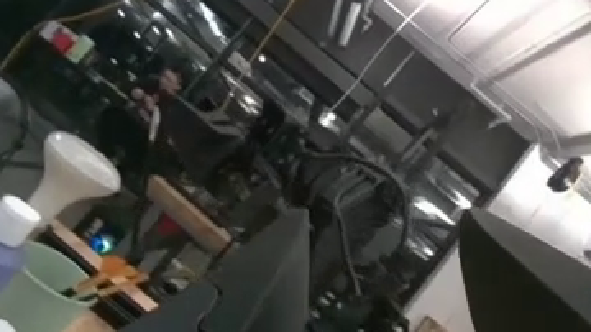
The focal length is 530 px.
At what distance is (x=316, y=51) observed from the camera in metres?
4.666

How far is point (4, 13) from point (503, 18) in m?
3.888

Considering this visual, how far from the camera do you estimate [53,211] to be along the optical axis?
0.616 metres

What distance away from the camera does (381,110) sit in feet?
15.254

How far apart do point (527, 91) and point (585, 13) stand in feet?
3.883

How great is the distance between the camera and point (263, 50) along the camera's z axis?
4643mm

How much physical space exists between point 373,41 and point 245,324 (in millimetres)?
4801

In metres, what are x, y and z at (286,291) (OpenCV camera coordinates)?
(-0.001, 0.018, 0.079)

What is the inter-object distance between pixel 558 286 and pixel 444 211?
15.106 feet

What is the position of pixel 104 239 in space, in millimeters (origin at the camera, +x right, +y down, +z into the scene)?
(-906, 346, 2650)

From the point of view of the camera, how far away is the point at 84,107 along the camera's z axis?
4421 mm

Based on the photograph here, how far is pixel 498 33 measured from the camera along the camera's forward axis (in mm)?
3637

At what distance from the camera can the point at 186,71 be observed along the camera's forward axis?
15.028 feet

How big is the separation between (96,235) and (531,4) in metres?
2.786

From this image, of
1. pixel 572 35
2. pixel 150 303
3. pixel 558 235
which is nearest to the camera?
pixel 150 303

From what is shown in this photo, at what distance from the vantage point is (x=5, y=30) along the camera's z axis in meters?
4.430

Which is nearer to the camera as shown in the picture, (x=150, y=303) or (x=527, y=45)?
(x=150, y=303)

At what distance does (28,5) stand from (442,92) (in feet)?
11.642

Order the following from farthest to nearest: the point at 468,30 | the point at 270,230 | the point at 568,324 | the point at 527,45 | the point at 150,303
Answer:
the point at 468,30 > the point at 527,45 > the point at 150,303 > the point at 270,230 > the point at 568,324

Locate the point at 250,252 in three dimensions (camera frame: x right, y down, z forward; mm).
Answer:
(-7, 13, 84)

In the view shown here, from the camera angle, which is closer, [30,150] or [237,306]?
[237,306]

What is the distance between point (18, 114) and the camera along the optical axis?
3.182 metres

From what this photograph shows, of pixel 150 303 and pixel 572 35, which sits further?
pixel 572 35
